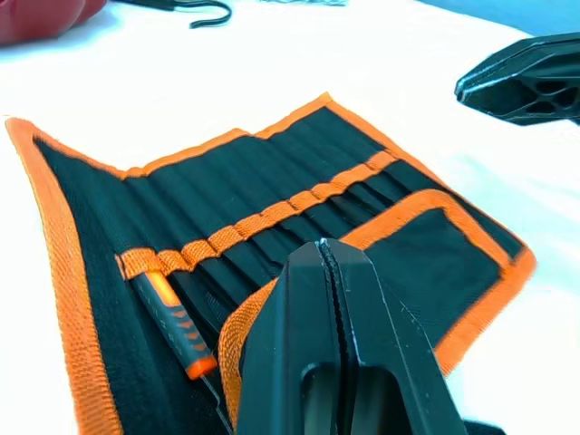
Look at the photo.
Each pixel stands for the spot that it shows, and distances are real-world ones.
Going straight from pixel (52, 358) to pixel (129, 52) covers 256 mm.
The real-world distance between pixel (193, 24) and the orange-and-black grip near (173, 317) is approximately 329 mm.
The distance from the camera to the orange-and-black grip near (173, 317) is 112 mm.
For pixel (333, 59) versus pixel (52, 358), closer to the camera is pixel (52, 358).
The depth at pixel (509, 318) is 150 mm.
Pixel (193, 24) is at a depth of 348 mm.
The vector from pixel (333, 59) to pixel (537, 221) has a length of 224 mm.
